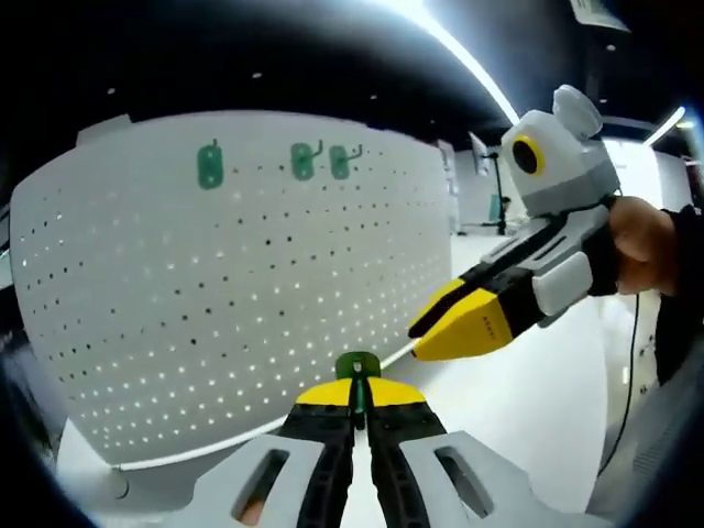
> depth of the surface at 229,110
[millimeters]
2132 mm
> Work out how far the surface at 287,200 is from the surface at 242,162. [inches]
2.6 in
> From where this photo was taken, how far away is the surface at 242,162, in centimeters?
19.7 cm
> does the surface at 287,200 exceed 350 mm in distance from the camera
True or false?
False
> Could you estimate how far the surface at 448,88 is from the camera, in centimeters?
249.1 cm
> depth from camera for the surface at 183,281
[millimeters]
174 mm
